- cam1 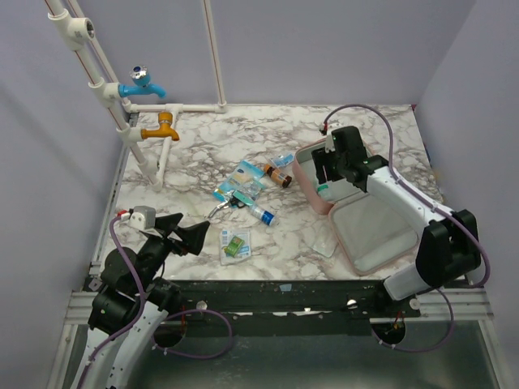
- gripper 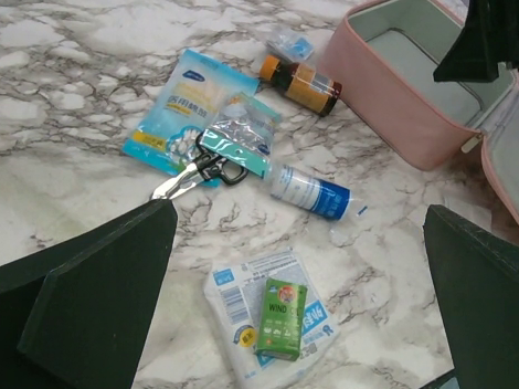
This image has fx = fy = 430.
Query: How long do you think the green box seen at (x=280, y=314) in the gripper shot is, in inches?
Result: 2.3 inches
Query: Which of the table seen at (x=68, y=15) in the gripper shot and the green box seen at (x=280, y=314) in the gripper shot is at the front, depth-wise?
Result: the green box
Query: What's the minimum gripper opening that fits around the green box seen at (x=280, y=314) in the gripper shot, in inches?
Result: 1.4 inches
